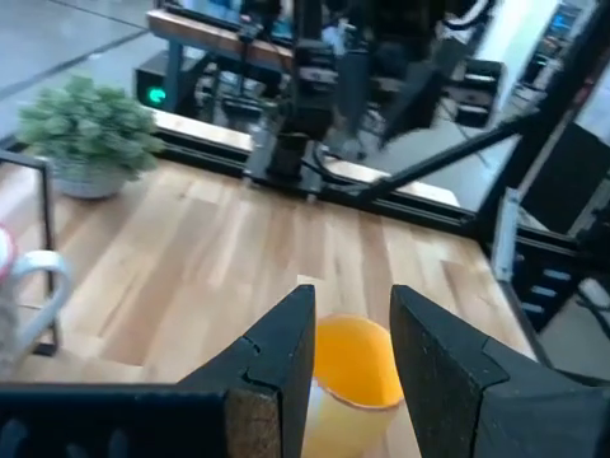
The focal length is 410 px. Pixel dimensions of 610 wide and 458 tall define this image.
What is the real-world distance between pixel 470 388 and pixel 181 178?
626mm

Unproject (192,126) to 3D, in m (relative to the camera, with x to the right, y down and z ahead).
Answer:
(-0.211, -0.193, 0.784)

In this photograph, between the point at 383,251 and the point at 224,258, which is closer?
the point at 224,258

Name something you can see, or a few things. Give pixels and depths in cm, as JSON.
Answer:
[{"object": "yellow-orange mug", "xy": [355, 360], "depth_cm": 33.6}]

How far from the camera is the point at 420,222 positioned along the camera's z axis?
2.363 ft

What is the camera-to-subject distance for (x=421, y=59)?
0.346m

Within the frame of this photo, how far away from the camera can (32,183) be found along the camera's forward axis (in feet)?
1.757

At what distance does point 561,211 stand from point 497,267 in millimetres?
2670

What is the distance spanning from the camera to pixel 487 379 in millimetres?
59

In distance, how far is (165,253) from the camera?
49.4 centimetres

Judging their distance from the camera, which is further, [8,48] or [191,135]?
[8,48]

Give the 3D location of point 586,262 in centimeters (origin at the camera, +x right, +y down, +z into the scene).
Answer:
(52.8, 6.3, 74.5)

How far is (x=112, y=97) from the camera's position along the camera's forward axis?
49.3 cm

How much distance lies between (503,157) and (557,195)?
2700 millimetres

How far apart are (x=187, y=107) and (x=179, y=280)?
2.002 metres

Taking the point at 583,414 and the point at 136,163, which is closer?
the point at 583,414

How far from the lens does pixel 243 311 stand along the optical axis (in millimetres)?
451

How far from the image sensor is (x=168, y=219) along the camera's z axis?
1.799ft
